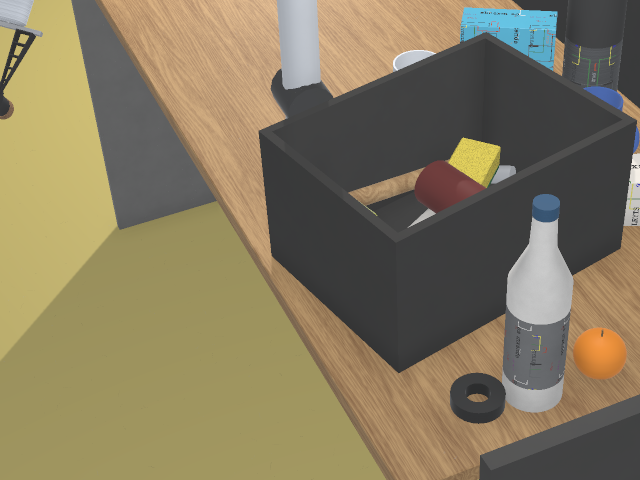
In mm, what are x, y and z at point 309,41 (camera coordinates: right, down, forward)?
(-15, -287, 1789)

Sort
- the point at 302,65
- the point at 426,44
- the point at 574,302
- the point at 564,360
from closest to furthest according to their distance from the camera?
the point at 564,360
the point at 574,302
the point at 302,65
the point at 426,44

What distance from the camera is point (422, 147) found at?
1.84 metres

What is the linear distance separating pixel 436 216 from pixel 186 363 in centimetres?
134.7

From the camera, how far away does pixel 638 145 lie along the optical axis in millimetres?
1951

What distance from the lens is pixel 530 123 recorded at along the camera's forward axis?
179.7 cm

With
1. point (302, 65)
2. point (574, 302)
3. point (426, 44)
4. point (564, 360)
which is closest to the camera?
point (564, 360)

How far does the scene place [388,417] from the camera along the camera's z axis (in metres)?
1.54

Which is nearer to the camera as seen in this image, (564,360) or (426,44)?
(564,360)

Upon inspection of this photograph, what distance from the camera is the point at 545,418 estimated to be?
5.000 ft

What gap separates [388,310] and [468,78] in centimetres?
45.1

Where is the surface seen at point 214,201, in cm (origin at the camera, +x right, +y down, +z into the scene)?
(-27.1, -9.9, 317.6)

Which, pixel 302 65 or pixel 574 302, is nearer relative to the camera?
pixel 574 302

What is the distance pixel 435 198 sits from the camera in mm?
1669

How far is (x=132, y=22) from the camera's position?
2344mm

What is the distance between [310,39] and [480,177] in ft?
1.04

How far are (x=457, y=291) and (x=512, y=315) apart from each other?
0.454 ft

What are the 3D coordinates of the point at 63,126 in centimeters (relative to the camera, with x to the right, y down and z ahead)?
(-72.3, -32.0, 348.3)

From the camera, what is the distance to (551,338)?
4.769ft

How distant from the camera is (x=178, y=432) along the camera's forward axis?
257.4cm

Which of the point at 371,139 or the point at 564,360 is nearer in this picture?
the point at 564,360

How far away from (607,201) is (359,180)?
0.36 metres

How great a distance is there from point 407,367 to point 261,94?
0.70 metres
